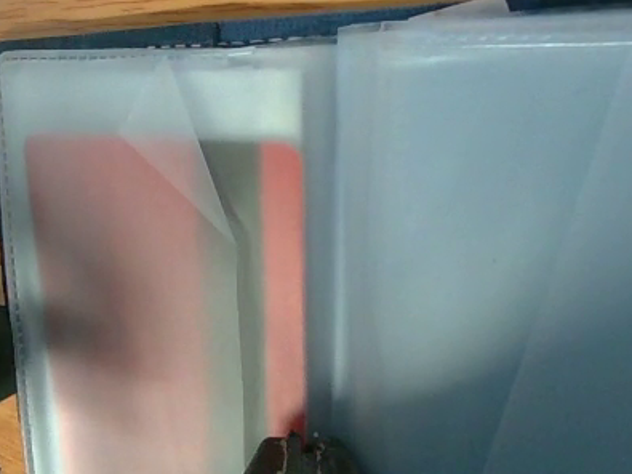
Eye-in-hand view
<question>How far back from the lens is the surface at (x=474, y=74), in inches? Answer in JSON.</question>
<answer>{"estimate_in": 3}</answer>
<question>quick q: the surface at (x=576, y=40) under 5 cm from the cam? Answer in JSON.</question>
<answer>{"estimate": false}</answer>
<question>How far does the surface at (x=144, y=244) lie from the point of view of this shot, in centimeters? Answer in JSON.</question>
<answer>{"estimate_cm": 11}</answer>
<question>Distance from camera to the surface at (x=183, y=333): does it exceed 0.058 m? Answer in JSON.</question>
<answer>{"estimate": true}</answer>
